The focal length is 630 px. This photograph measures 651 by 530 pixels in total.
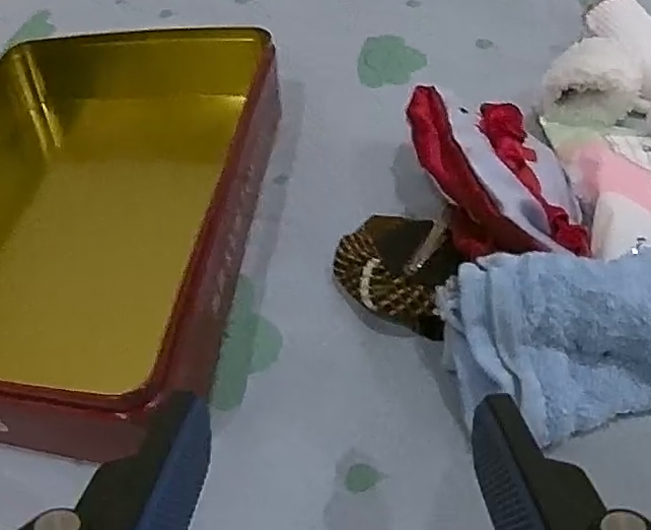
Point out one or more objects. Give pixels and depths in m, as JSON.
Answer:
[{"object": "empty gold-lined red tin", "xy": [47, 238], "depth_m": 0.302}, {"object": "fluffy folded blue towel", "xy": [594, 339], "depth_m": 0.201}]

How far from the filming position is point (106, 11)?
1.510 ft

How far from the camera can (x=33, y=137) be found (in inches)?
13.98

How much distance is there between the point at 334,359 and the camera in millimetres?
243

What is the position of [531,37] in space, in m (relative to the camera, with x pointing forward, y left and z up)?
(0.397, -0.143, 0.157)

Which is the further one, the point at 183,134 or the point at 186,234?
the point at 183,134

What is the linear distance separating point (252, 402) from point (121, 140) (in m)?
0.19

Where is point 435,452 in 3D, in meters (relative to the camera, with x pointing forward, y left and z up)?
(0.214, -0.039, -0.067)

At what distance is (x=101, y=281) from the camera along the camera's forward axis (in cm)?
28.0

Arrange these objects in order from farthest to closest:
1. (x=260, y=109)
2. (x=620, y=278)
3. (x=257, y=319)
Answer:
1. (x=260, y=109)
2. (x=257, y=319)
3. (x=620, y=278)

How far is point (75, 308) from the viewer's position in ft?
0.89

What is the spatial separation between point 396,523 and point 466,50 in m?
0.31

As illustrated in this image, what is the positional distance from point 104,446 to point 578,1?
0.44 m

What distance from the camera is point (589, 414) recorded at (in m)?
0.21

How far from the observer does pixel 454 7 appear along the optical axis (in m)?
0.43

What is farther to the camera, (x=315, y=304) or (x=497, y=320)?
(x=315, y=304)

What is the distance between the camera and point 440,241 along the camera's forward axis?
25.6cm

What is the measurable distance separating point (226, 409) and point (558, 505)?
0.17 meters
